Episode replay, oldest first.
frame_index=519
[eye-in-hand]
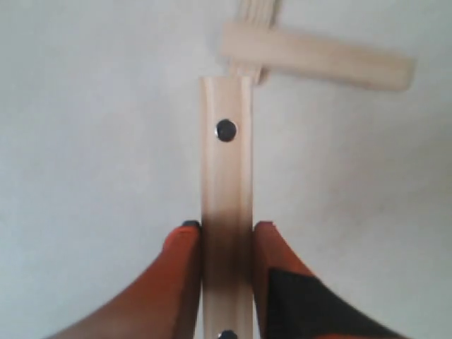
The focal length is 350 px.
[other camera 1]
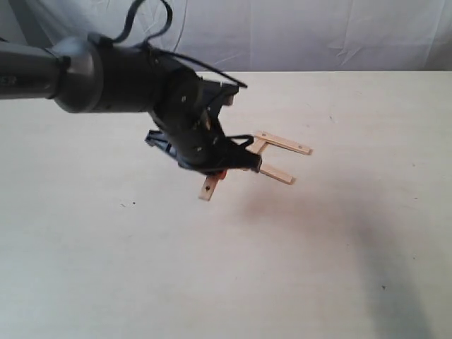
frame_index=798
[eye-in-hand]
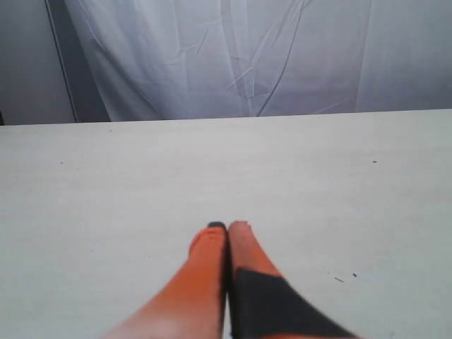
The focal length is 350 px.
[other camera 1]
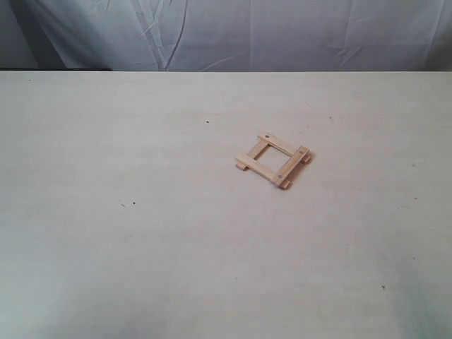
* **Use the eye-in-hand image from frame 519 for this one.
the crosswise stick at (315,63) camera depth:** 19 centimetres
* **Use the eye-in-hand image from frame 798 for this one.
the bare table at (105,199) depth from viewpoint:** 47 centimetres
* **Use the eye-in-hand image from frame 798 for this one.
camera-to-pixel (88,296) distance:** 33 centimetres
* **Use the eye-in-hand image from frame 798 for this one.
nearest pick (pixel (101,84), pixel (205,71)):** pixel (205,71)
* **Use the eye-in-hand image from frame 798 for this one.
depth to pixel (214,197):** 47 centimetres
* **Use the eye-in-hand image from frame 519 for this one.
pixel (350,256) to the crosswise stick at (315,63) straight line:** 11 centimetres
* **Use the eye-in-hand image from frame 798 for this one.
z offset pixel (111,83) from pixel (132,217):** 48 centimetres
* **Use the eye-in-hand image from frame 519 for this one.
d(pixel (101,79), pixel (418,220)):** 19 centimetres
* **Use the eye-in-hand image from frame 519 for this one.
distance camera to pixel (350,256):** 20 centimetres
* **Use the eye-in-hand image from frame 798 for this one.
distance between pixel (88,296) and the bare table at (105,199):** 16 centimetres
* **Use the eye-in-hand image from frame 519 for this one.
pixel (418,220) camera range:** 20 centimetres
